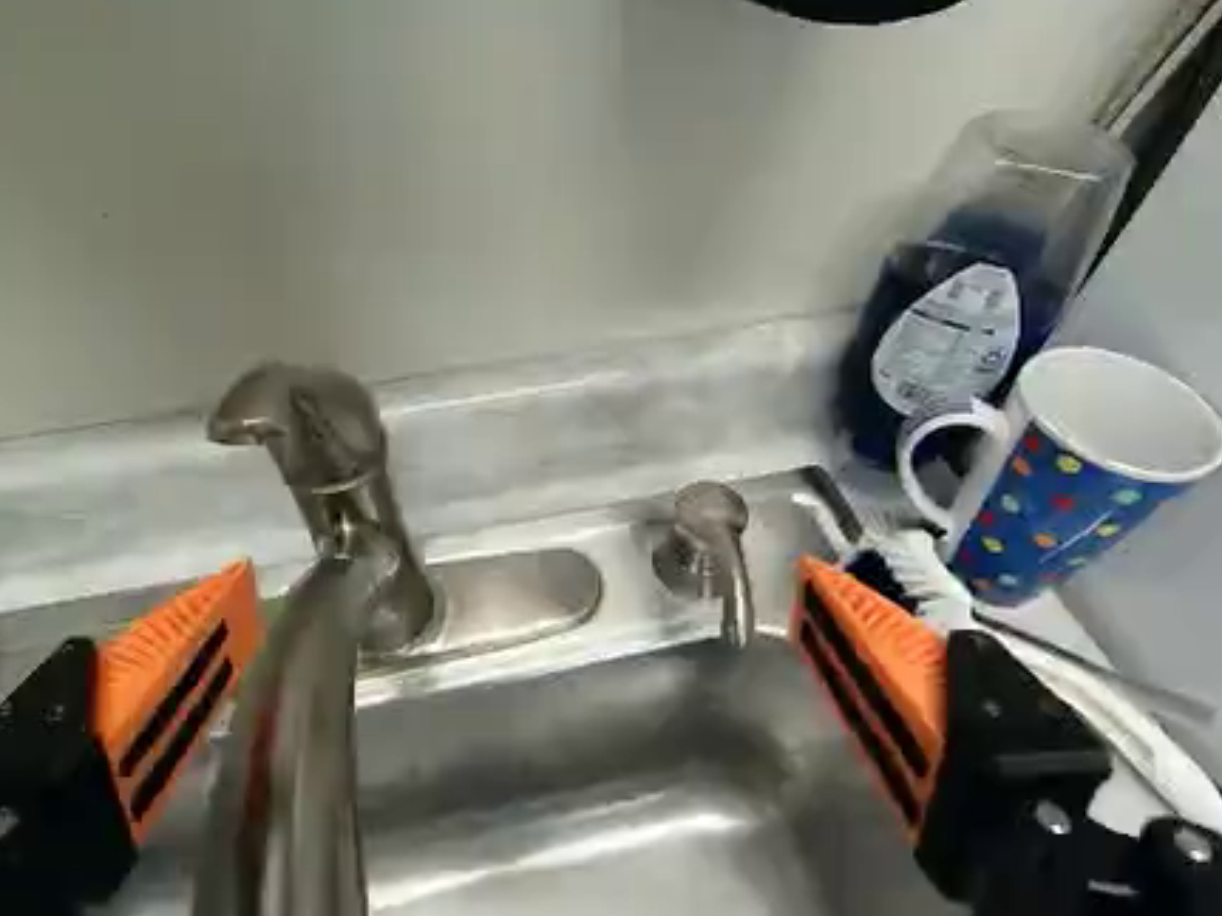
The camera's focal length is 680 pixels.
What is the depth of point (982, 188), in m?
0.323
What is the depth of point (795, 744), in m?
0.436
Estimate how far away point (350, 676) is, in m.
0.197
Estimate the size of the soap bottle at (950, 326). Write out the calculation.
Physical size ≈ 20.8 cm
Edge pixels: (873, 461), (1066, 127)
Apparent size = √((1066 - 873)² + (461 - 127)²) = 386 px
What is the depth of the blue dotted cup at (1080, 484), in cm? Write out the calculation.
Physical size ≈ 9.7 cm
Edge pixels: (1019, 380), (1115, 544)
Apparent size = √((1115 - 1019)² + (544 - 380)²) = 190 px
Distance = focal length × physical size / apparent size = 680 × 9.7 / 190 = 34.7 cm
